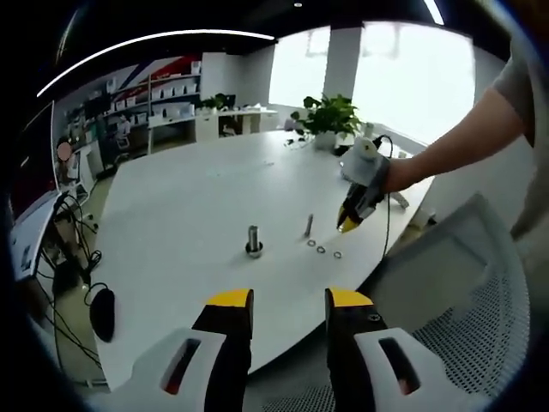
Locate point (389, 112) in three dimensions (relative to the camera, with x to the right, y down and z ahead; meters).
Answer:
(1.475, -1.392, 2.034)

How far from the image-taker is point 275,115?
3.167 metres

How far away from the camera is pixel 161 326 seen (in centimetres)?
20.0

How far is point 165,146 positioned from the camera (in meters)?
3.330

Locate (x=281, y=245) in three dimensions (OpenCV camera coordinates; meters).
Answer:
(-0.012, 0.081, 0.393)

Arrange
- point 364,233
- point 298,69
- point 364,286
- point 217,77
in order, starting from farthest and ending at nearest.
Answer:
point 217,77
point 298,69
point 364,233
point 364,286

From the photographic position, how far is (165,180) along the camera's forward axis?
59.5 cm

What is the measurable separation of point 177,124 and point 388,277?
5275 millimetres

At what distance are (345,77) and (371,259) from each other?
2.948 m

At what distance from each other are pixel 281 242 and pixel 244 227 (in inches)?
4.02

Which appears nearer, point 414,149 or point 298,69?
point 414,149

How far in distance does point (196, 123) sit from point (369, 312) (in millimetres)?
3088

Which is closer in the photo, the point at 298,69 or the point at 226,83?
the point at 298,69

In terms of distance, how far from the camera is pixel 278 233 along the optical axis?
426 mm

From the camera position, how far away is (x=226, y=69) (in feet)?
12.715

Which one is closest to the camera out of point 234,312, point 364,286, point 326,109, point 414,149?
point 234,312

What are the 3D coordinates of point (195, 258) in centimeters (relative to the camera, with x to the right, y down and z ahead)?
(-19.1, 10.3, 33.3)

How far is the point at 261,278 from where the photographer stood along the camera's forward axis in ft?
1.045

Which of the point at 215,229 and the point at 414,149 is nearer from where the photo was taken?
the point at 215,229

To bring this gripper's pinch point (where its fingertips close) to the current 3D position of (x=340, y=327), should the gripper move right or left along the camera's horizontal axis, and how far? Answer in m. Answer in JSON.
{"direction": "right", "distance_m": 0.027}

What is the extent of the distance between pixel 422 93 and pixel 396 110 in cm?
50.2

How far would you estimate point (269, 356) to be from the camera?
0.658ft

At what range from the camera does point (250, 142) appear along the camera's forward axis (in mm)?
1085

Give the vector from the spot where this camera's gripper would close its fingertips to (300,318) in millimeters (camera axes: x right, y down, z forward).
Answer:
(25, 129, 134)

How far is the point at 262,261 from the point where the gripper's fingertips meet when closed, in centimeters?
24.0

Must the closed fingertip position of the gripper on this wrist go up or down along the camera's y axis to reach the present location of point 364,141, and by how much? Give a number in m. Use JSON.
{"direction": "up", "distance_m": 0.158}

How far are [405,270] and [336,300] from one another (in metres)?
0.299
